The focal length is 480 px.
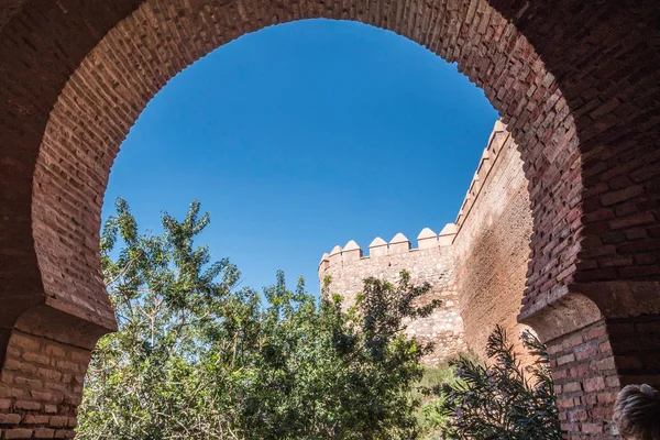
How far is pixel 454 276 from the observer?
19750 mm

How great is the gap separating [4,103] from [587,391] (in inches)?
167

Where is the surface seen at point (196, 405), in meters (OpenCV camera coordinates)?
(-2.13, 2.96, 7.63)

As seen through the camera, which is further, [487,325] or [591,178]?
[487,325]

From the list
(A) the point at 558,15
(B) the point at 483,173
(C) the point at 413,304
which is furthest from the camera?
(B) the point at 483,173

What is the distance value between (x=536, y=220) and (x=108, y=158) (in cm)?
349

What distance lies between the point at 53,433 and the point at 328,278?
7.94 m

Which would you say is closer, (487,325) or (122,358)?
(122,358)

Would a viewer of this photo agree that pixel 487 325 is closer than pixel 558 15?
No

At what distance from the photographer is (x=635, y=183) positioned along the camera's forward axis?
2.81m

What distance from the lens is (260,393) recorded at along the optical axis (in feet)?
25.1

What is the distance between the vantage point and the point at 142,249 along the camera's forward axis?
31.3 feet

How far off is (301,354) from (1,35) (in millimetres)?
6591

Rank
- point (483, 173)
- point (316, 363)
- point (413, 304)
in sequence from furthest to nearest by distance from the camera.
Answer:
point (483, 173) > point (413, 304) > point (316, 363)

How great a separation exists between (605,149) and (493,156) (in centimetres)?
1006

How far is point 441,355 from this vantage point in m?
19.0

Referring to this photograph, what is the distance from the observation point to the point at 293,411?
768cm

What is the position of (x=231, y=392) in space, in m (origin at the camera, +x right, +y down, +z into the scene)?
(-1.56, 2.72, 7.57)

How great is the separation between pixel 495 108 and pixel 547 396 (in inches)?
122

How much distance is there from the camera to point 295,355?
28.5 ft

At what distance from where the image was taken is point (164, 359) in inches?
328

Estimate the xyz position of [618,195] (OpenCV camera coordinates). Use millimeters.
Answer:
(1701, -146, 2820)

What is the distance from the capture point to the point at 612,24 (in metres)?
3.08
